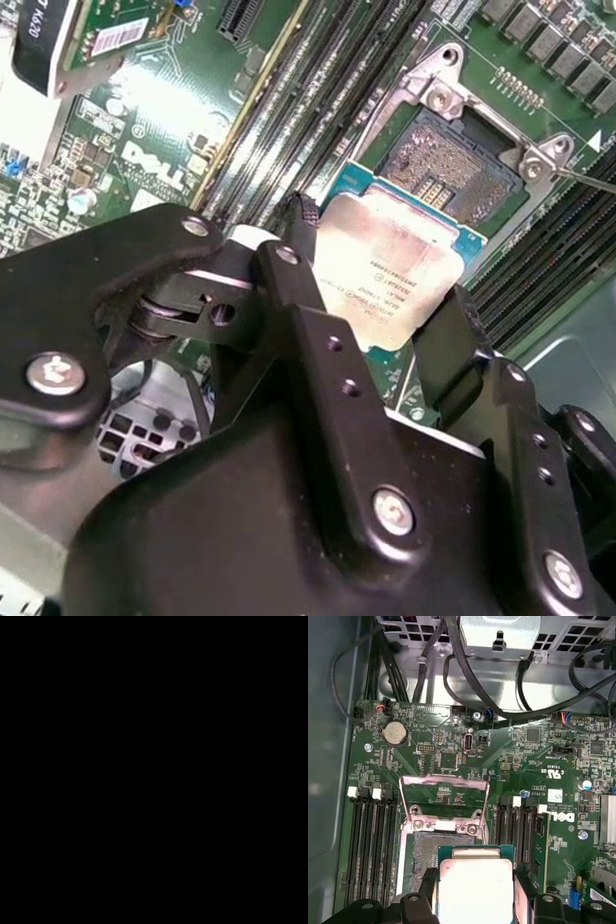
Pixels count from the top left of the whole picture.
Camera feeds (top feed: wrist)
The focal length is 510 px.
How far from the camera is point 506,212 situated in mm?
207

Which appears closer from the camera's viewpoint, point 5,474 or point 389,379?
point 5,474

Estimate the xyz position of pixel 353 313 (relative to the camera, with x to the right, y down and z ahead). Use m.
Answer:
(0.014, 0.002, 0.155)

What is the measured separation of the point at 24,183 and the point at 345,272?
0.504 ft

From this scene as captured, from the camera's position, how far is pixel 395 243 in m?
0.141

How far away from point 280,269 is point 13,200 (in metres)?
0.171

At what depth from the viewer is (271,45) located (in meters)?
0.179

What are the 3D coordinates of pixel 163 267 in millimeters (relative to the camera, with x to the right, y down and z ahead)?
(-27, -8, 97)

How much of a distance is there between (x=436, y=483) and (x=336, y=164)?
0.146 m

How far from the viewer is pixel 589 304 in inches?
8.89

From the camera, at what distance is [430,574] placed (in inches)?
2.62

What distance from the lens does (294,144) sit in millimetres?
197

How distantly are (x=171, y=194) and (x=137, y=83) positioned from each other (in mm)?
44

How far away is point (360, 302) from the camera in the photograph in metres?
0.153

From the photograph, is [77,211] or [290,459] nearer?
[290,459]

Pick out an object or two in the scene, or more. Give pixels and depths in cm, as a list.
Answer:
- square metal-framed socket (447, 159): 19.5 cm
- cpu (395, 263): 14.5 cm

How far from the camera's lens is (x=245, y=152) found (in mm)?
200

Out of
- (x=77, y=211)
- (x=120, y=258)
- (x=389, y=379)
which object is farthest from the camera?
(x=389, y=379)
